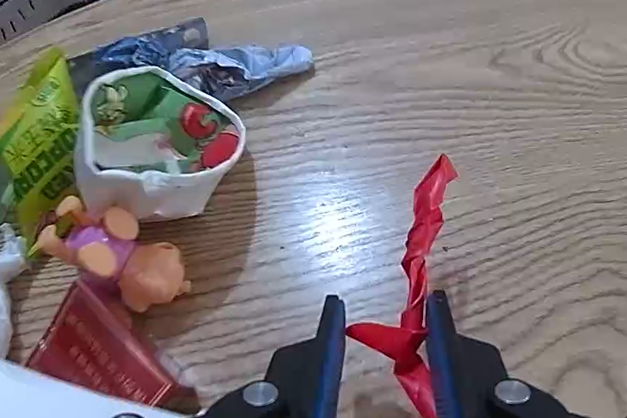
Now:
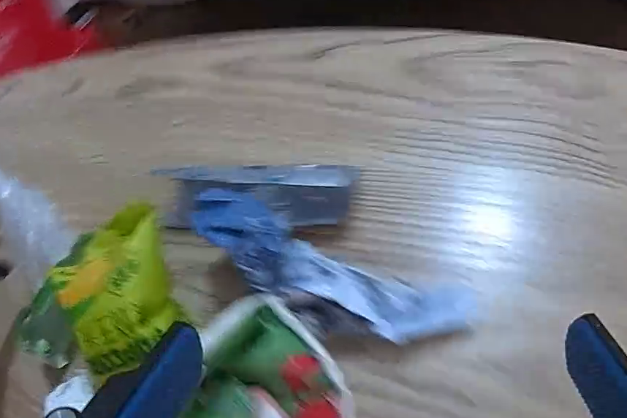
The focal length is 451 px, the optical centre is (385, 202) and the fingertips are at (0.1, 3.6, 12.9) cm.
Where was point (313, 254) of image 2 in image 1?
[189, 51]
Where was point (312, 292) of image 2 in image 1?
[193, 65]
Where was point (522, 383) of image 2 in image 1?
[368, 85]
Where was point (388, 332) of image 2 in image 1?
[256, 75]
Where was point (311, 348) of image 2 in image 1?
[200, 97]
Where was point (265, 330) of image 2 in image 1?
[162, 96]
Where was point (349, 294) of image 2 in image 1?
[222, 59]
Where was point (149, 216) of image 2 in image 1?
[61, 59]
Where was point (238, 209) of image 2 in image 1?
[128, 42]
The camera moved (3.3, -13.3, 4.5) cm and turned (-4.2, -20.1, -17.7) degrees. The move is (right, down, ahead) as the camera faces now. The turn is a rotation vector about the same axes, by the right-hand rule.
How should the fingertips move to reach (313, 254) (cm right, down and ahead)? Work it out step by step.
Match in image 1: (189, 51)
Lens distortion: too large to triangulate
Depth by eye ~ 17.7 cm
Right of the camera = (x - centre x) * depth / focal length = (313 - 385) * 17.7 / 451 = -2.8 cm
Down from the camera = (y - centre y) * depth / focal length = (254 - 202) * 17.7 / 451 = 2.0 cm
From the fingertips = (right, down, depth) - fingertips = (-2.8, 2.0, 17.7) - (0.1, 3.6, 12.9) = (-2.9, -1.6, 4.8) cm
If I closed now, would that point be between the fingertips? no
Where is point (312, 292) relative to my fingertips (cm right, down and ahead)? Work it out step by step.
Match in image 1: (193, 65)
Lens distortion: too large to triangulate
Depth by eye ~ 17.0 cm
Right of the camera = (x - centre x) * depth / focal length = (312 - 385) * 17.0 / 451 = -2.8 cm
Down from the camera = (y - centre y) * depth / focal length = (292 - 202) * 17.0 / 451 = 3.4 cm
From the fingertips = (right, down, depth) - fingertips = (-2.8, 3.4, 17.0) - (0.1, 3.6, 12.9) = (-2.9, -0.2, 4.1) cm
If I closed now, would that point be between the fingertips? no
